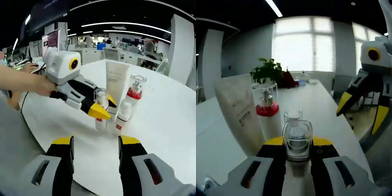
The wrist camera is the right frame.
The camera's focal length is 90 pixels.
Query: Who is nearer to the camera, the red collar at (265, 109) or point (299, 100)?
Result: The red collar at (265, 109)
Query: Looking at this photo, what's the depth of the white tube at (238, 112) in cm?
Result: 7.4 cm
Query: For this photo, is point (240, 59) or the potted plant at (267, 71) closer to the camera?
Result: The potted plant at (267, 71)
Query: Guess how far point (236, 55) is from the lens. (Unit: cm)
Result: 230.6 cm
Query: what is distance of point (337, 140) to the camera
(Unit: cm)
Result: 21.1 cm
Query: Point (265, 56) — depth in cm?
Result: 223.7 cm
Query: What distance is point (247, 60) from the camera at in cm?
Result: 232.1 cm
